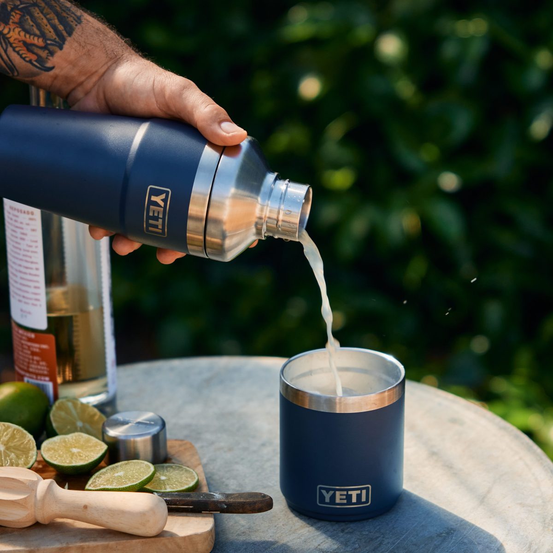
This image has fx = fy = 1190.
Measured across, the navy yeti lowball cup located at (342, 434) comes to 87 mm.
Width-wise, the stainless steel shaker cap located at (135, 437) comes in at 51 mm.
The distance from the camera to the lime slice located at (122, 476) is 871 mm.
